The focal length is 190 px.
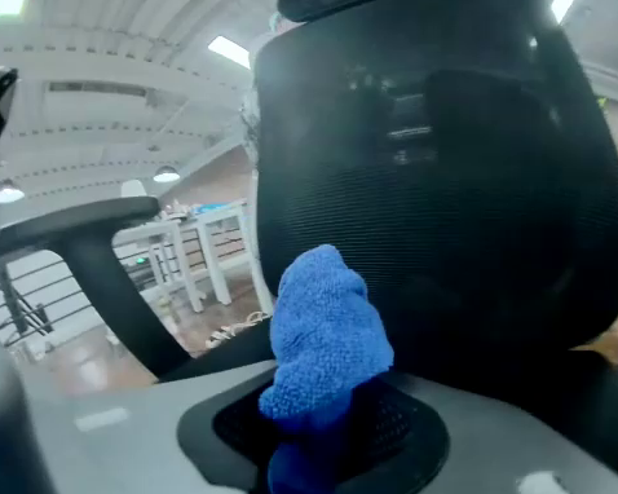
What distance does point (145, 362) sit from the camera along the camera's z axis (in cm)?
16.9

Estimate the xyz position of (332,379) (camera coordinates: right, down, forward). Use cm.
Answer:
(0.9, 5.2, 6.6)

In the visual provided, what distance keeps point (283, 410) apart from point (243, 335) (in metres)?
0.193

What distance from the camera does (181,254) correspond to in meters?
1.292

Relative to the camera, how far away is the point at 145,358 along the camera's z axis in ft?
0.557

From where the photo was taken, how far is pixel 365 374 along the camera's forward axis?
67mm

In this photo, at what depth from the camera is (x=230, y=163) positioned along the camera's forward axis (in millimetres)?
3692

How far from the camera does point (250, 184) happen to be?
3511 millimetres

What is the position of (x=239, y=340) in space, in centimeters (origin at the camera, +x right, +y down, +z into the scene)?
(-8.8, 11.6, 22.1)

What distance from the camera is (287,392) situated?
6.4 centimetres

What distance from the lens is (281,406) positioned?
6.3 cm

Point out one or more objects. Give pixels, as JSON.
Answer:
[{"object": "bunched blue cloth", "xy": [327, 331]}]
